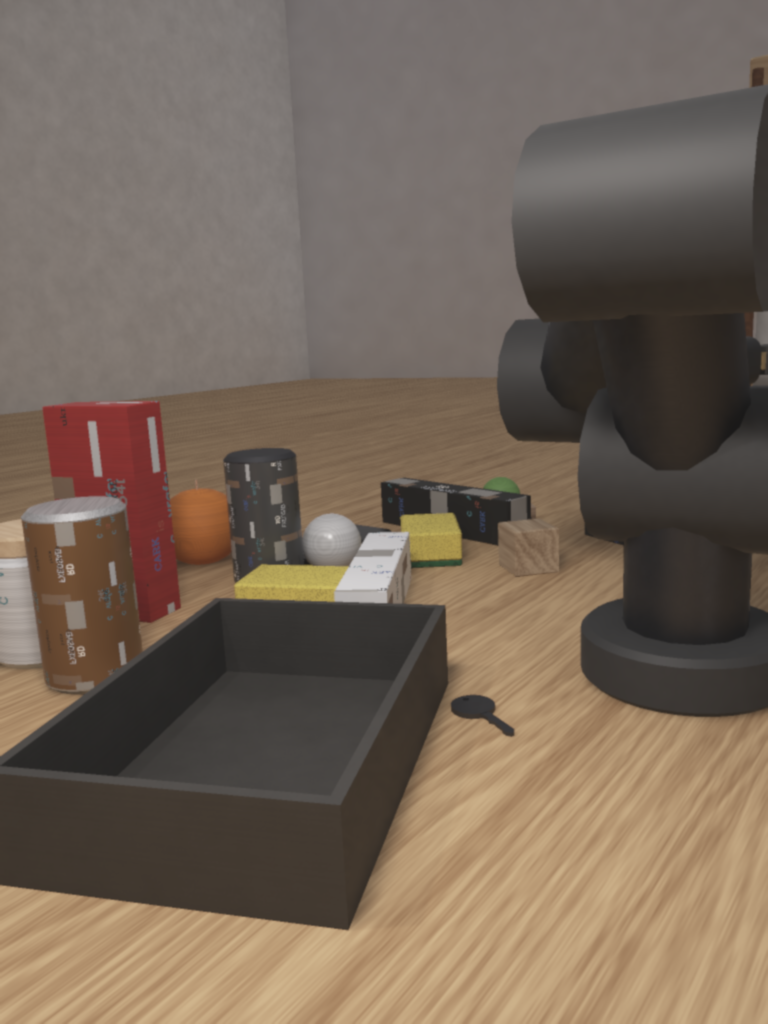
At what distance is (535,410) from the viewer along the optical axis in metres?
0.63

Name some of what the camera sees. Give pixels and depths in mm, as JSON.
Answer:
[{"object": "box", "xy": [126, 472], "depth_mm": 669}, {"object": "sponge", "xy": [433, 540], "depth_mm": 807}]

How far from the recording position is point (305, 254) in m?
4.09

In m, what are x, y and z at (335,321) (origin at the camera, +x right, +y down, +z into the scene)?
(-0.233, -0.915, 4.063)

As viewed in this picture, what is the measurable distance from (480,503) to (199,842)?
59.5 cm

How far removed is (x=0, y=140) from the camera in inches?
112.12

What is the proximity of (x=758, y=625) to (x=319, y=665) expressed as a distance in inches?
11.00

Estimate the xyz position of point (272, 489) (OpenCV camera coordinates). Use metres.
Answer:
(-0.098, -0.020, 0.746)

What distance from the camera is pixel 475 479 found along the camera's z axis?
1.26 meters

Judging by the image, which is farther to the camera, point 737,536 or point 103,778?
point 737,536

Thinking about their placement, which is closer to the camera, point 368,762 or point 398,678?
point 368,762

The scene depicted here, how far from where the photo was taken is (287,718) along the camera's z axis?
1.650 feet

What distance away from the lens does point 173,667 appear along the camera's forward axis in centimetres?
50.5

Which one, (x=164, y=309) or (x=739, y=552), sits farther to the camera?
(x=164, y=309)

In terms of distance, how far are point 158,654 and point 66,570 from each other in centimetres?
9.8

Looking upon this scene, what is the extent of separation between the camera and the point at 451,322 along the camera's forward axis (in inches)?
145.49

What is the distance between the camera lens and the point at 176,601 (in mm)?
721

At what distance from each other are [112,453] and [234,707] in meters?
0.26
